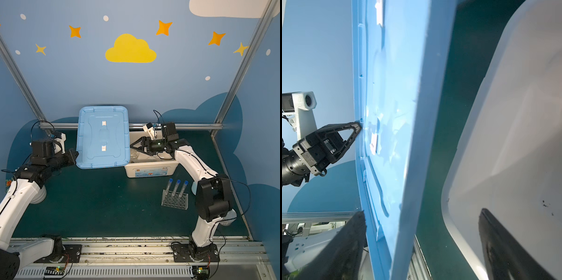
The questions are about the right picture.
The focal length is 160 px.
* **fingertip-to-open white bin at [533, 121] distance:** 19.1 centimeters.
